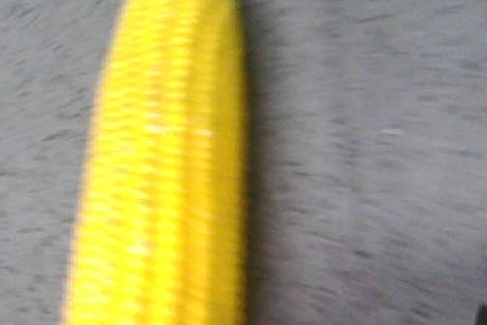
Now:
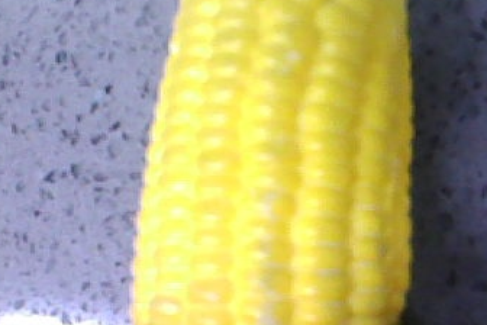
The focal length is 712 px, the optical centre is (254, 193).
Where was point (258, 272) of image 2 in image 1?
[144, 95]
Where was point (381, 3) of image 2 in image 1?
[208, 0]
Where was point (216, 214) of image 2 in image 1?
[126, 76]
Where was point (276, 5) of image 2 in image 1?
out of view
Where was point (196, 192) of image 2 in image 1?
[117, 70]
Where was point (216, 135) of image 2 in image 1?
[127, 47]
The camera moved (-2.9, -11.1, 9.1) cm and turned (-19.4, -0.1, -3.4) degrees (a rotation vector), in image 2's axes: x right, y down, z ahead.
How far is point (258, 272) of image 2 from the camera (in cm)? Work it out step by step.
Match in image 1: (144, 95)
Lens distortion: small
With the camera's turn undone = (144, 95) rotated by (19.4, 0.1, 3.4) degrees = (147, -181)
Disparity in y = -181 - 272 = -453 px
Pixels from centre = -181 - 193 = -374 px
Depth = (focal length * move down - pixels from centre * move ahead) / disparity = (712 * (-11.1) - (-374) * 9.1) / (-453) = (-7903.2 - (-3403.4)) / (-453) = -4499.8 / (-453) = 9.9 cm
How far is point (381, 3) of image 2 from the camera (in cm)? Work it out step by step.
Match in image 1: (208, 0)
Lens distortion: small
With the camera's turn undone = (208, 0) rotated by (19.4, 0.1, 3.4) degrees = (223, -300)
Disparity in y = -300 - 3 = -303 px
Pixels from centre = -300 - 193 = -493 px
Depth = (focal length * move down - pixels from centre * move ahead) / disparity = (712 * (-11.1) - (-493) * 9.1) / (-303) = (-7903.2 - (-4486.3)) / (-303) = -3416.9 / (-303) = 11.3 cm
